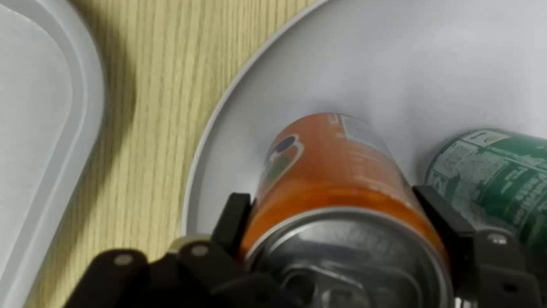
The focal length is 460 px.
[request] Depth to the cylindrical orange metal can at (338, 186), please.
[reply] 12.9 centimetres.
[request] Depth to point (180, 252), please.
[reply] 11.9 centimetres.
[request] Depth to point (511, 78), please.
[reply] 22.8 centimetres.
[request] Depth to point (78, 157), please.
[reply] 21.2 centimetres.
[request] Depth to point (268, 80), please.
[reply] 21.6 centimetres.
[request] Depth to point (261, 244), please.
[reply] 12.8 centimetres.
